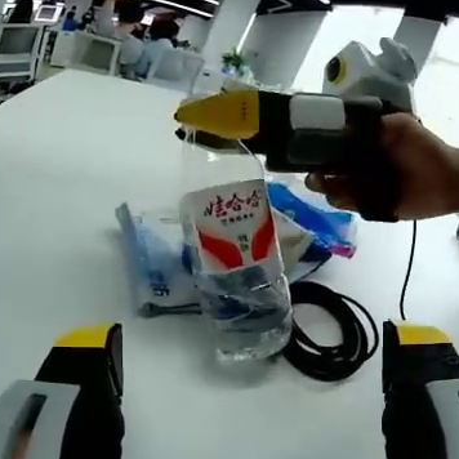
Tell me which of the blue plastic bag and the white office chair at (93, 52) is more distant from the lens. The white office chair sits farther back.
